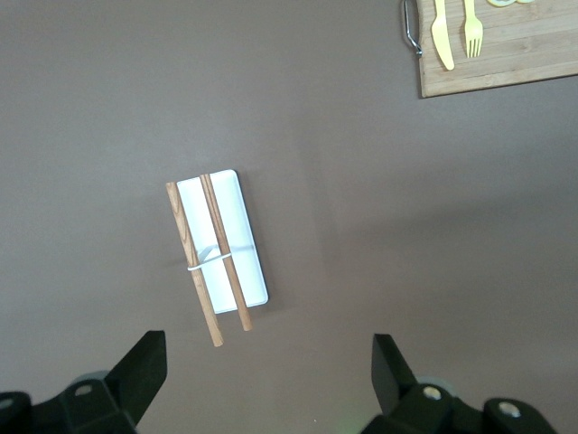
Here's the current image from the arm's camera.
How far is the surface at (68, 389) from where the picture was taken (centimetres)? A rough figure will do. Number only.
11
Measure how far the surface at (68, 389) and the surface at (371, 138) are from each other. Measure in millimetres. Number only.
539
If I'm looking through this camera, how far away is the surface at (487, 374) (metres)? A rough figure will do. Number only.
0.64
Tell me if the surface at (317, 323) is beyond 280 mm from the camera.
Yes.
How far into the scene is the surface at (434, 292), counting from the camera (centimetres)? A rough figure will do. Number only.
61
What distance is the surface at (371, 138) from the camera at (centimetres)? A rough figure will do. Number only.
57
